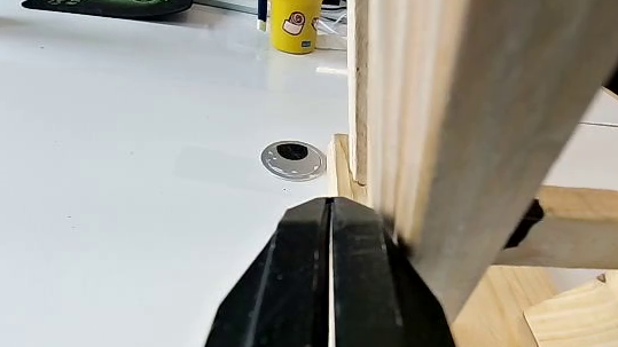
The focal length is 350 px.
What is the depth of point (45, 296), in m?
0.187
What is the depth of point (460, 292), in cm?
9.4
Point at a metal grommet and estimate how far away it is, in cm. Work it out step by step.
Location: (291, 159)
Endpoints: (261, 160), (325, 160)
Span in pixels = 325 − 261 = 64 px
True span ≈ 5.6 cm
Depth = focal length × true span / span in pixels = 350 × 5.6 / 64 = 30.6 cm
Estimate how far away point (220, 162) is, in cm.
29.5
